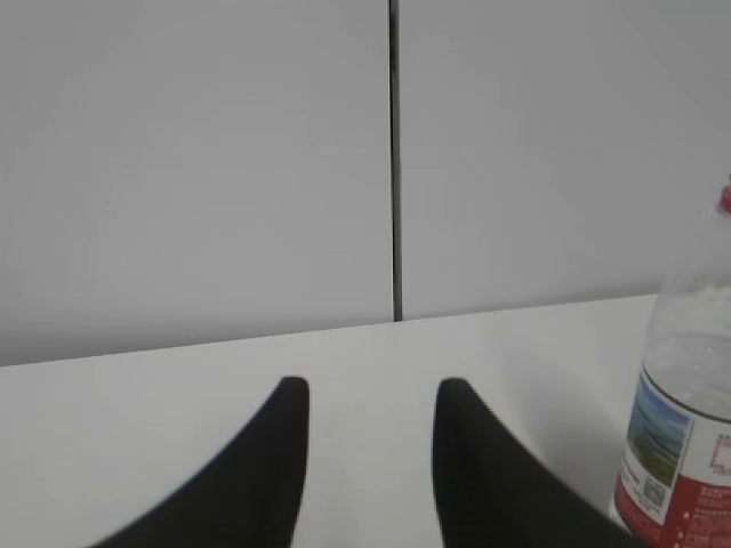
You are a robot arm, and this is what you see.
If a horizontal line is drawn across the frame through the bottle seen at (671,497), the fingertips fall above it.
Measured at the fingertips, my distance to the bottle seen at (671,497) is 19.9 centimeters.
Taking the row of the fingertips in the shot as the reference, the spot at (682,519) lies below it.
